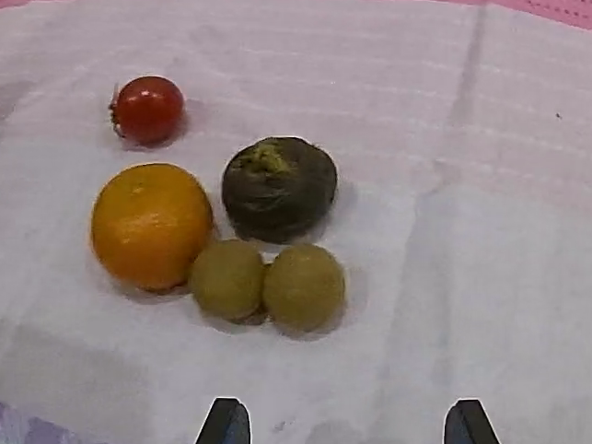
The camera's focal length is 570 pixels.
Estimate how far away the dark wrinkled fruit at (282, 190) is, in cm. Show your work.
Real size: about 3.8 cm
Edges: (221, 190), (336, 190)
Apparent size = 336 - 221 = 115 px
Depth = focal length * real size / apparent size = 570 * 3.8 / 115 = 18.8 cm
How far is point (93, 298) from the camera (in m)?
0.18
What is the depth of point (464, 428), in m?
0.10
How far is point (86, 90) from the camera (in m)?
0.25
